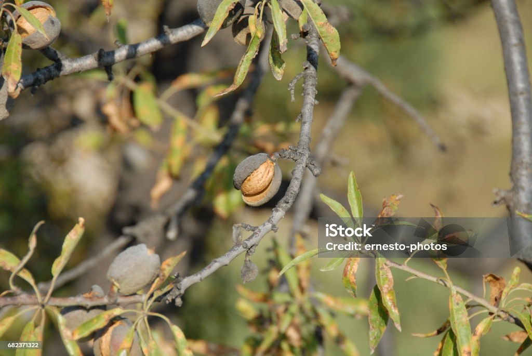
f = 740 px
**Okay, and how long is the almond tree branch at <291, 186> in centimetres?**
19.1 cm, roughly.

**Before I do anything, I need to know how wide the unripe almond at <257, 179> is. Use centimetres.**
Probably around 3.1 cm.

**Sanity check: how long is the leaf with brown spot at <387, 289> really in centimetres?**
I'd guess 5.3 cm.

